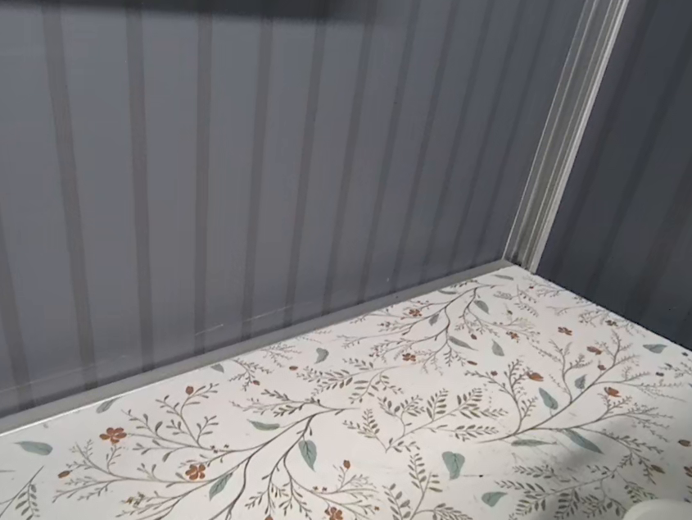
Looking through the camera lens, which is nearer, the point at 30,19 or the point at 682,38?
the point at 30,19

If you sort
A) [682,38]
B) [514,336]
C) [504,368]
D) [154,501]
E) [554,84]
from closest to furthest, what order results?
[154,501]
[504,368]
[514,336]
[682,38]
[554,84]

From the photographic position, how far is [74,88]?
389mm

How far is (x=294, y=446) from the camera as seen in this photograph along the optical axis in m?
0.429

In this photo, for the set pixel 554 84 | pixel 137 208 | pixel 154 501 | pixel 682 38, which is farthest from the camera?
pixel 554 84

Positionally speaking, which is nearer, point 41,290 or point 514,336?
point 41,290

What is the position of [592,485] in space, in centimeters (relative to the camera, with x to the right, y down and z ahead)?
(19.6, 17.1, 44.9)

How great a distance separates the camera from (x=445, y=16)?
2.013ft

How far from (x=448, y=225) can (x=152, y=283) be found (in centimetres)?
41.6

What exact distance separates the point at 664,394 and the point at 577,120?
37.3 centimetres

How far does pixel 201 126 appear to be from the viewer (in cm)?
46.7

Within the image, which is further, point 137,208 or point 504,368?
point 504,368

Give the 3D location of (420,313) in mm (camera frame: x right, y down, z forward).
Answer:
(83, 63, 655)

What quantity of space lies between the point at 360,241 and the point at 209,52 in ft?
0.899

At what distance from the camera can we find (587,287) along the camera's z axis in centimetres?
83.9

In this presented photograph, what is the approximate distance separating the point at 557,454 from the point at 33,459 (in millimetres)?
422

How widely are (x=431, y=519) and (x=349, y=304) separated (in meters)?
0.328

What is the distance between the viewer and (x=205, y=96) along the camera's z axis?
1.512 feet

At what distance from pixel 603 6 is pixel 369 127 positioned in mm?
367

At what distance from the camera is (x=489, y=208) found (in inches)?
32.06

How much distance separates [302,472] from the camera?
40.5cm

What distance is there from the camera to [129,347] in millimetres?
492

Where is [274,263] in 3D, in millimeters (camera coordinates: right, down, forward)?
(-77, 7, 578)
